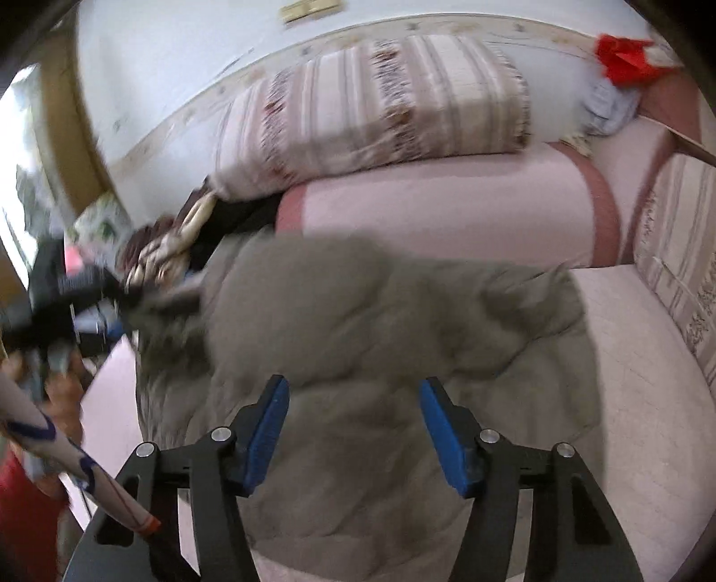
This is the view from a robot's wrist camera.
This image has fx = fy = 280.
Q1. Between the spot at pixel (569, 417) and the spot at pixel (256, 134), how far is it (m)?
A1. 0.725 m

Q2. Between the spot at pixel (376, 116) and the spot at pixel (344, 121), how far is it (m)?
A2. 0.065 m

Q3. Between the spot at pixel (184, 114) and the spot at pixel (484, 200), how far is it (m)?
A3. 0.975 m

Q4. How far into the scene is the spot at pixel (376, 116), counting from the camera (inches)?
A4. 16.9 in

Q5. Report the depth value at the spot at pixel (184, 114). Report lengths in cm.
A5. 63.9 cm

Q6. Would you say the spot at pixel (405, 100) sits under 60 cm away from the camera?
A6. Yes

